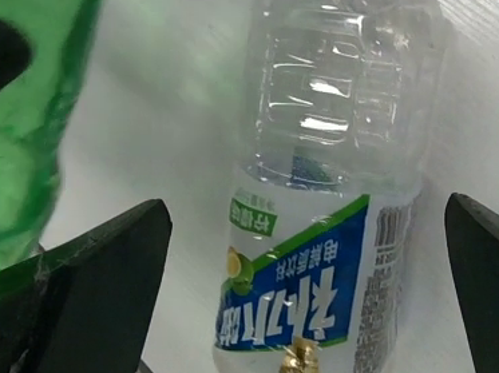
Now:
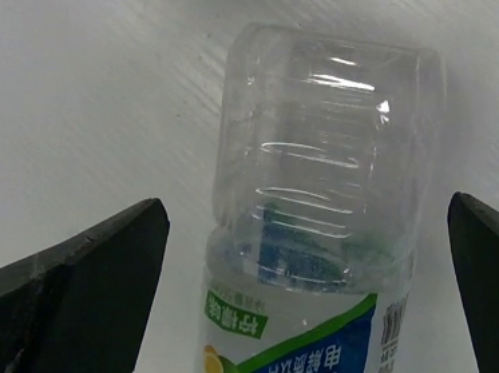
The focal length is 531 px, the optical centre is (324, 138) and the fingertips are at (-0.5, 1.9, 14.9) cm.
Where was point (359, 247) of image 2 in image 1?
[354, 157]
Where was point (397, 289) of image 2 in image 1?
[389, 196]
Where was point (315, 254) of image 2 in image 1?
[315, 160]
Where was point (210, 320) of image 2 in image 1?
[232, 223]
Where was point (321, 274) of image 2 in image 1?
[320, 177]
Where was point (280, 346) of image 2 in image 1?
[287, 243]
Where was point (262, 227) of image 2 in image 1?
[274, 139]
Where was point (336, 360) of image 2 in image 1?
[333, 254]
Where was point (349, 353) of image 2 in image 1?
[345, 248]
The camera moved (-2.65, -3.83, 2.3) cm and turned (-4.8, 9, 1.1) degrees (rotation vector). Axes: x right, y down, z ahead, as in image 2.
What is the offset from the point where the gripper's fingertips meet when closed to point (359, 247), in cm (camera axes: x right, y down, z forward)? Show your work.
Match in image 1: (354, 157)
Lens distortion: small
With the camera's turn undone = (354, 157) rotated by (4.8, -9, -1.1) degrees = (270, 113)
Shift in y = 113 - 247 = -134 px
Pixels from centre = 113 - 138 = -25 px
Depth = (focal length * move down - pixels from centre * move ahead) / shift = (531 * (-3.83) - (-25) * 2.3) / (-134) = (-2033.73 - (-57.5)) / (-134) = -1976.23 / (-134) = 14.7 cm
Right of the camera = (x - centre x) * depth / focal length = (359 - 324) * 14.7 / 531 = 1.0 cm
Down from the camera = (y - centre y) * depth / focal length = (247 - 138) * 14.7 / 531 = 3.0 cm
From the fingertips = (right, down, depth) - fingertips = (1.0, 3.0, 14.7) - (-0.5, 1.9, 14.9) = (1.5, 1.1, -0.2) cm
Between the fingers? yes
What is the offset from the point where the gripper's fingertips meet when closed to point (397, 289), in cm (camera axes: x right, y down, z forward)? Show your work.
Match in image 1: (389, 196)
Lens distortion: small
With the camera's turn undone = (389, 196) rotated by (4.8, -9, -1.1) degrees = (306, 151)
Shift in y = 151 - 289 = -138 px
Pixels from centre = 151 - 138 = 13 px
Depth = (focal length * move down - pixels from centre * move ahead) / shift = (531 * (-3.83) - 13 * 2.3) / (-138) = (-2033.73 - 29.9) / (-138) = -2063.63 / (-138) = 15.0 cm
Right of the camera = (x - centre x) * depth / focal length = (397 - 324) * 15.0 / 531 = 2.1 cm
Down from the camera = (y - centre y) * depth / focal length = (289 - 138) * 15.0 / 531 = 4.3 cm
From the fingertips = (right, down, depth) - fingertips = (2.1, 4.3, 15.0) - (-0.5, 1.9, 14.9) = (2.6, 2.4, 0.1) cm
Between the fingers? maybe
